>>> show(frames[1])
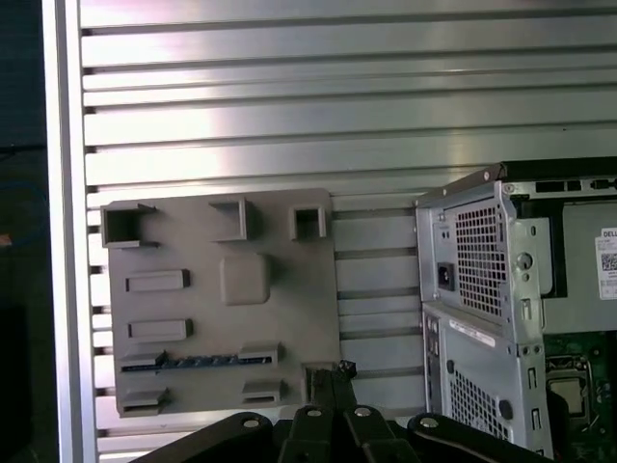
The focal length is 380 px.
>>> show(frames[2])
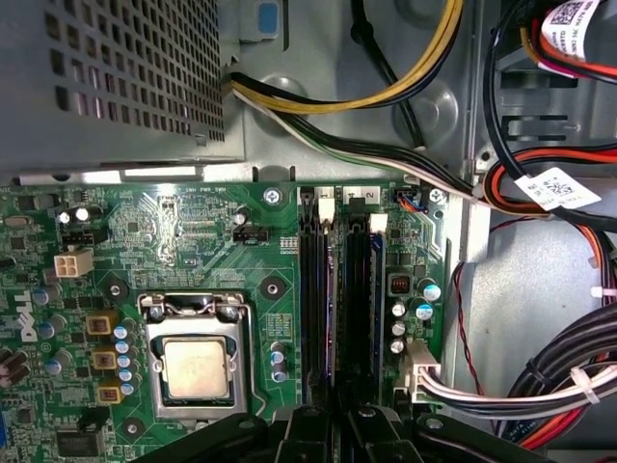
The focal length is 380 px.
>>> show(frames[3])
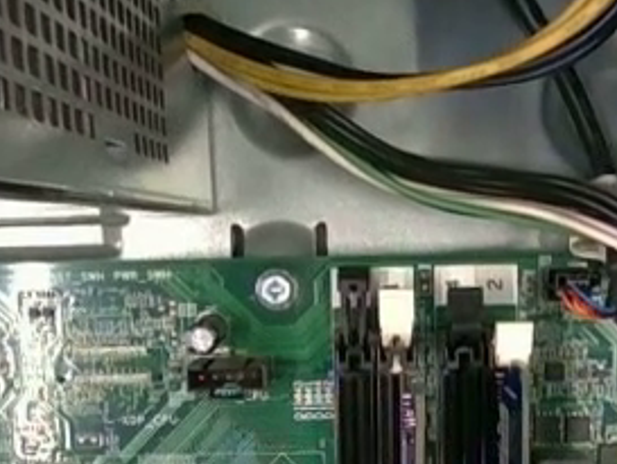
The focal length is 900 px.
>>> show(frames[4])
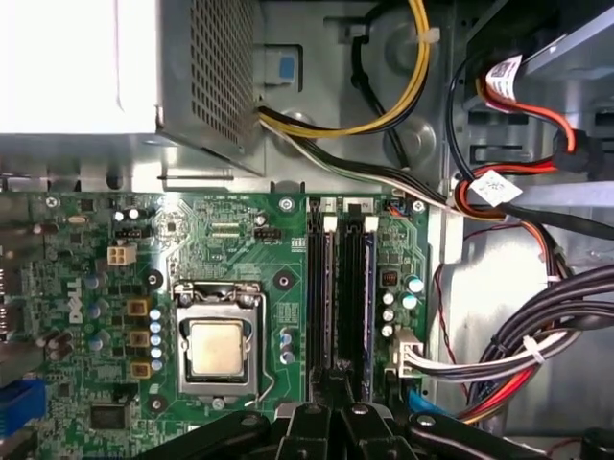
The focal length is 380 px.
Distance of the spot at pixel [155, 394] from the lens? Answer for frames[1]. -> I'd estimate 35.1 cm.
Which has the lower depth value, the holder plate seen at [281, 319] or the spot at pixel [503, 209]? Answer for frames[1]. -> That's the spot at pixel [503, 209].
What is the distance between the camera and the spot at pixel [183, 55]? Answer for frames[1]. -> Its depth is about 38.0 cm.
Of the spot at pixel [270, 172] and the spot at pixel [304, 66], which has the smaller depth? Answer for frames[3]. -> the spot at pixel [304, 66]
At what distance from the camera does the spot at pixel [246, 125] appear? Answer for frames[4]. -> Maybe 16.1 cm.
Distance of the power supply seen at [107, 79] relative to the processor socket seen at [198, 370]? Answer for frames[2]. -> It's about 15.4 cm.
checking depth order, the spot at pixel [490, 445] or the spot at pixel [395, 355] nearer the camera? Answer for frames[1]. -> The spot at pixel [490, 445] is the nearer one.
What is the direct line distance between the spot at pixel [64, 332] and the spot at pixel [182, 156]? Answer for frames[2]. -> Approximately 14.6 cm.
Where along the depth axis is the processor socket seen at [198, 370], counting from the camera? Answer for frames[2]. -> The processor socket seen at [198, 370] sits about 18.4 cm away.
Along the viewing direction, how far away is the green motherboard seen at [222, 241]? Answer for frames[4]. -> 21.6 cm.
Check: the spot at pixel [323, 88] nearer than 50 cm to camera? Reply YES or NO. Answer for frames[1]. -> YES
